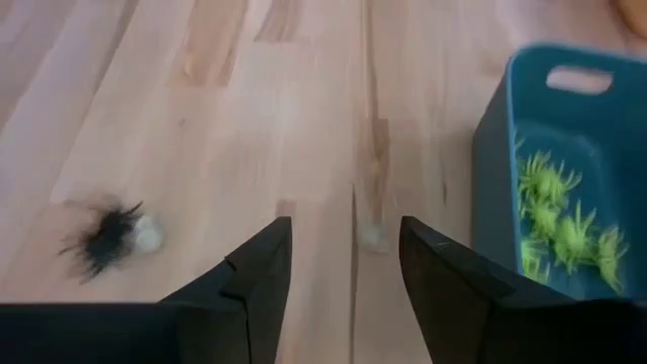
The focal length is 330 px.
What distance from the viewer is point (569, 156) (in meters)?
0.206

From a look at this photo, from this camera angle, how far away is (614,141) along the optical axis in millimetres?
200

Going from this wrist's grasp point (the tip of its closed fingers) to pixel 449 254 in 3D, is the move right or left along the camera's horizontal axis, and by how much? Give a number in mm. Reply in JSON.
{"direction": "right", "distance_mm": 20}

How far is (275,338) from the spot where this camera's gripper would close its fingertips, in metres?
0.040

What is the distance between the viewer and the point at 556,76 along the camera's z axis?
193mm

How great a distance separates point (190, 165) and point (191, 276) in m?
0.066

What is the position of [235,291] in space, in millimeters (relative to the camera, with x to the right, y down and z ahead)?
(-16, 21, 61)

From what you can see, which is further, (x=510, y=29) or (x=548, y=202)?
(x=510, y=29)

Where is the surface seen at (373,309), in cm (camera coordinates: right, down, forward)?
(2.6, 6.6, 16.7)

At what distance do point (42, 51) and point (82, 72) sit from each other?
0.124 feet

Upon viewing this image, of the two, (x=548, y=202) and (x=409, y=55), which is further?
(x=409, y=55)

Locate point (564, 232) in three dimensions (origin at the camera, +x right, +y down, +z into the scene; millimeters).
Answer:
(135, 29, 180)

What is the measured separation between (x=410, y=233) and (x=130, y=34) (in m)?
0.256

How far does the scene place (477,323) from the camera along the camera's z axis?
0.064 metres

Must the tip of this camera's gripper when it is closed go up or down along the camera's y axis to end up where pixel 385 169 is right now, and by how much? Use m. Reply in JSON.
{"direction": "up", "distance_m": 0.024}

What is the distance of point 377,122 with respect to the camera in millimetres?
219

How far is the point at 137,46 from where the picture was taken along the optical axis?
23.9cm

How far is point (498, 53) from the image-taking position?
254mm

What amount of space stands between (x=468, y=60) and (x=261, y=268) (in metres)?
0.244

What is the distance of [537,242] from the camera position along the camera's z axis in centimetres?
17.8

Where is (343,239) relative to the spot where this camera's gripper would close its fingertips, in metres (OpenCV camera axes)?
(0.001, 0.015, 0.073)

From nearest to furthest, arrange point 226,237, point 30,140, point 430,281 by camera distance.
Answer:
point 430,281 < point 226,237 < point 30,140

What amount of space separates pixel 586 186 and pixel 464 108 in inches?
3.42

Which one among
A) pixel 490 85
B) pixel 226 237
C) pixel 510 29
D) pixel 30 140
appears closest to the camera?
pixel 226 237

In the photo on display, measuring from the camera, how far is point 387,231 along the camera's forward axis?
18.6cm

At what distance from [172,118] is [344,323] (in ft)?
0.531

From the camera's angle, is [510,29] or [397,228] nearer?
[397,228]
